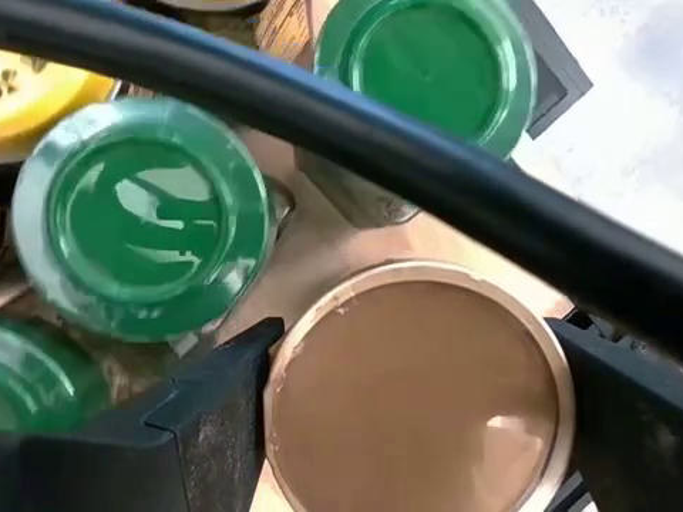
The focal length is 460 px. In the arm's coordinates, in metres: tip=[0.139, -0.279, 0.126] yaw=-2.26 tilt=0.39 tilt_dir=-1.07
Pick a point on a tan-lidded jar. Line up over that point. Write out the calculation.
Tan-lidded jar: pixel (419, 384)
Spot straight below the gripper: (413, 337)
Gap right in the picture ≈ -0.005 m
Gap up in the picture ≈ -0.005 m
Picture right, in the arm's axes = (cos(yaw), sin(yaw)) = (cos(-2.26), sin(-2.26)) = (-0.636, -0.772)
Picture up, in the arm's axes = (-sin(yaw), cos(yaw)) = (0.772, -0.636)
Move = gap right * picture right + gap up * picture up = -0.005 * (-0.636, -0.772) + (-0.005) * (0.772, -0.636) = (-0.001, 0.007) m
Goal = tip + move = (0.139, -0.279) + (-0.001, 0.007) = (0.138, -0.272) m
Distance to move = sqrt((-0.001)^2 + 0.007^2) = 0.007 m
Already lined up (within 0.02 m)? 0.007 < 0.02, so yes
